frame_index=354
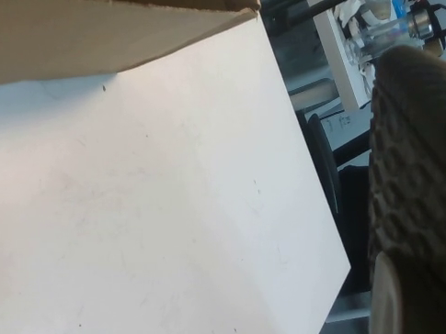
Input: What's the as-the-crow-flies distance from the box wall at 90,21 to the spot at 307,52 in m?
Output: 2.09
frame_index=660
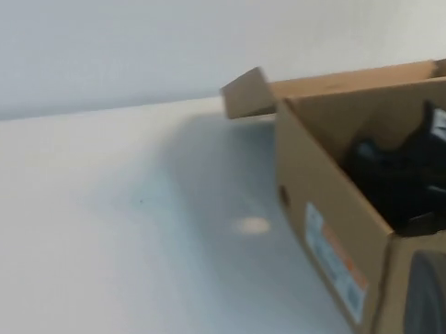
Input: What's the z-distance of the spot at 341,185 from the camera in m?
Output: 0.43
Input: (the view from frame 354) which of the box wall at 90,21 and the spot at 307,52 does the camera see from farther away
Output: spot at 307,52
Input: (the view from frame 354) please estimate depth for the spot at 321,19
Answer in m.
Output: 1.20
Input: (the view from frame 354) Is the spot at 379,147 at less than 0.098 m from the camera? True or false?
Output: false
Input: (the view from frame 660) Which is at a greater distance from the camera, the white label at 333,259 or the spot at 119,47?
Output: spot at 119,47
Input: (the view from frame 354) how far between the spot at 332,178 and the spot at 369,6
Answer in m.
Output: 0.50
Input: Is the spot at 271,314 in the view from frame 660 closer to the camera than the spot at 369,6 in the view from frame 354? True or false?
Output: true
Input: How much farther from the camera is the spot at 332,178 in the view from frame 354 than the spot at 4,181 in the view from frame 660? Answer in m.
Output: 0.60
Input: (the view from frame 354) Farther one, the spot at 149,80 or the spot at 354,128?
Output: spot at 354,128
